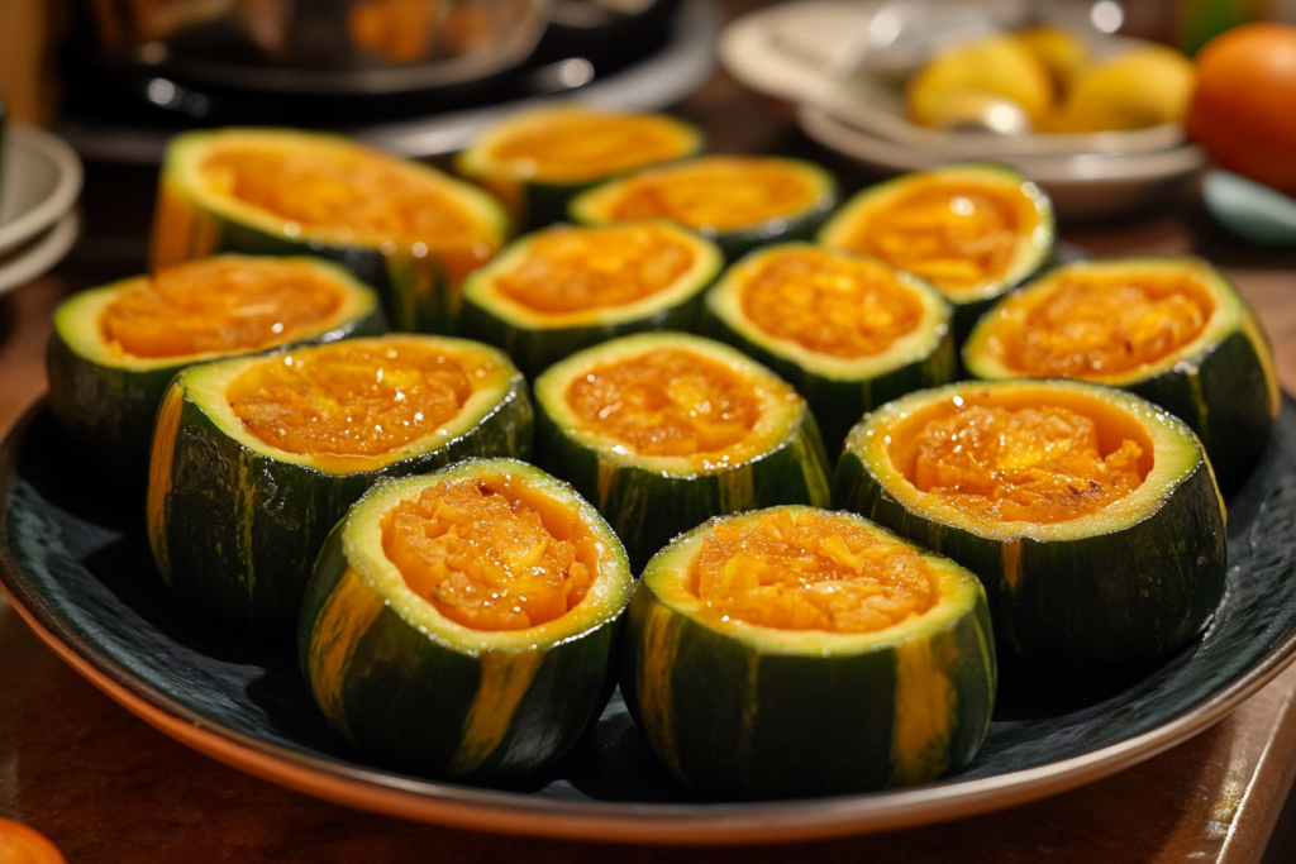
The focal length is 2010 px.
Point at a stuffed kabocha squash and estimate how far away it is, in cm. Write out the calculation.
Position in the image: (1051, 511)
Opposite edges: (861, 423), (1223, 590)
Size in pixels = √((1223 - 861)² + (590 - 423)²) = 399 px
Real size ≈ 9.5 cm
Distance from the camera = focal length · real size / size in pixels = 2010 · 9.5 / 399 = 47.9 cm
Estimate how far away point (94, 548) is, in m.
0.514
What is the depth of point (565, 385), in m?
0.533
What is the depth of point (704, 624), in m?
0.437
